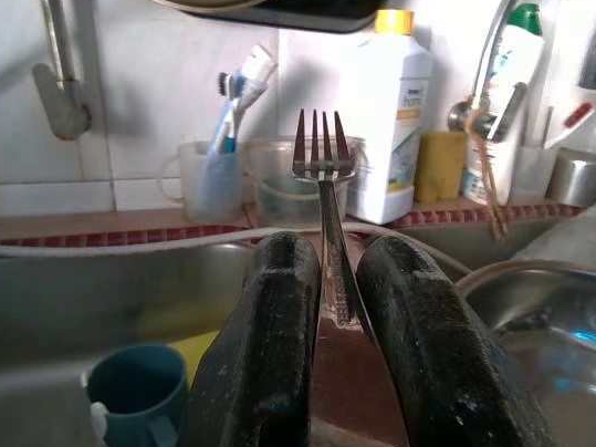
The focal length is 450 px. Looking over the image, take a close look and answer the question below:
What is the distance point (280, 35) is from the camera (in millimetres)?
498

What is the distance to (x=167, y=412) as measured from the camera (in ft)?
1.127

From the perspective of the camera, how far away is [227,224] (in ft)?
1.628

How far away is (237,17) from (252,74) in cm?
8.5

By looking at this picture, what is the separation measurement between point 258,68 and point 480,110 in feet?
0.977

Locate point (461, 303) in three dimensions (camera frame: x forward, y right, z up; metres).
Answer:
(0.072, 0.027, -0.013)

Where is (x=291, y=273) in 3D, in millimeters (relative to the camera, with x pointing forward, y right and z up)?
(81, -1, -9)

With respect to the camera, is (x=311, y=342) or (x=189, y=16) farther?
(x=189, y=16)

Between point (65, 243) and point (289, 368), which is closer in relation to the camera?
point (289, 368)

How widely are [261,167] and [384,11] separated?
8.14 inches

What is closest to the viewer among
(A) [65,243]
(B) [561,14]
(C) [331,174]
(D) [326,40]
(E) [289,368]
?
(E) [289,368]

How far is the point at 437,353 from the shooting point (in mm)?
63

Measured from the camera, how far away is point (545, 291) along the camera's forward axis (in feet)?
0.665

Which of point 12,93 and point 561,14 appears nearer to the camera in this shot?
point 12,93

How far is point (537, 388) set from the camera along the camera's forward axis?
186 millimetres

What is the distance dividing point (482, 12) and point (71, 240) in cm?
54.6

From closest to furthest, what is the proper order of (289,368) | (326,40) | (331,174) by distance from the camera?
1. (289,368)
2. (331,174)
3. (326,40)

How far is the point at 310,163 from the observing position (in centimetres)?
17.7

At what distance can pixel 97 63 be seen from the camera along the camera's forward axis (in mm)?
459

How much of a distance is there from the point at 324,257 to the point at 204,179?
1.239ft

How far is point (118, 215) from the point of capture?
1.673ft

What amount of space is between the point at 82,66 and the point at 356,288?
1.507 ft

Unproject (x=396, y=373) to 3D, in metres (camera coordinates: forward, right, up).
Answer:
(0.071, 0.016, -0.024)
